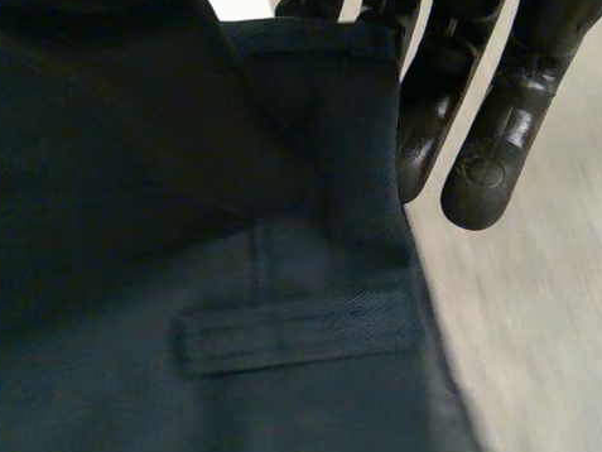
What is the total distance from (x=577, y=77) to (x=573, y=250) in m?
0.205

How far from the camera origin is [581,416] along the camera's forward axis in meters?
0.512

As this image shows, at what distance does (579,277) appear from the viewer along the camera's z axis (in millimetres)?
534

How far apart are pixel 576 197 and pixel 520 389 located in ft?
0.734

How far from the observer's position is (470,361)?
0.573 m

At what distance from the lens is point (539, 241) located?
1.833 feet

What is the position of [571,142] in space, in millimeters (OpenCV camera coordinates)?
(313, -97, 559)

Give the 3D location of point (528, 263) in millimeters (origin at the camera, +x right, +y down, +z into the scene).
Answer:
(261, 43, 561)

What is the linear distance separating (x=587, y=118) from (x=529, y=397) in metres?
0.322

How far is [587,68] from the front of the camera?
562 millimetres

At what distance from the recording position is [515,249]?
569 millimetres

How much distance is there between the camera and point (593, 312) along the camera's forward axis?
1.713ft

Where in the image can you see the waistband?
[337,142]

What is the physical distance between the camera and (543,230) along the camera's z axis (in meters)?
0.558

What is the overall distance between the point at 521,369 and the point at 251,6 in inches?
23.72
